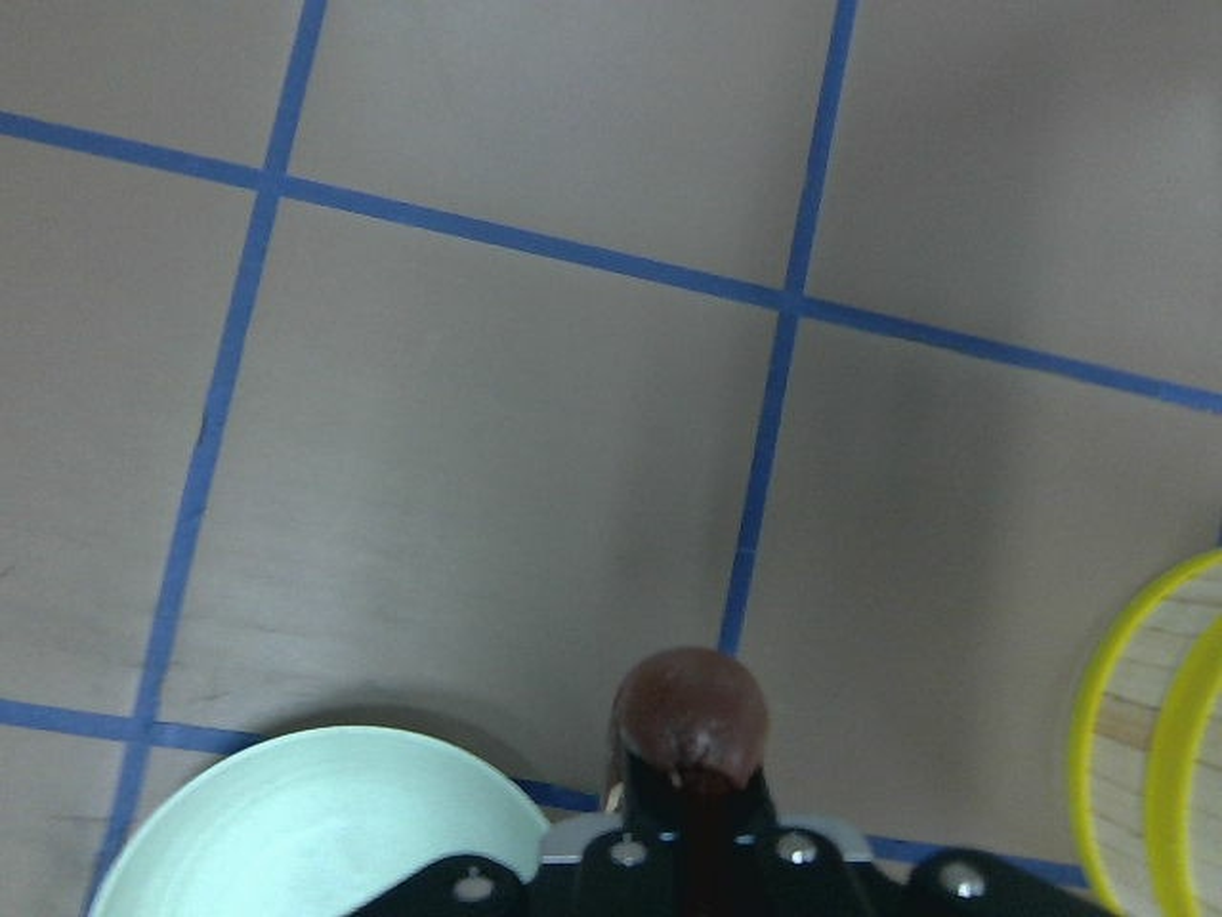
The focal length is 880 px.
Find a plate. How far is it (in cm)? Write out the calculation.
Pixel: (316, 822)
Edge pixels: (144, 821), (547, 821)
Size in the image = 547 − 144 = 403 px
Actual size ≈ 15.7 cm
Distance = focal length × actual size / size in the image = 880 × 15.7 / 403 = 34.3 cm
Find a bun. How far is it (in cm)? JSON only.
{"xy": [688, 711], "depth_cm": 15.5}
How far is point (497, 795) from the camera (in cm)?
36.7
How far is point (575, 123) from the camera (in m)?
0.408
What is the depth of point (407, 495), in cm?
39.0
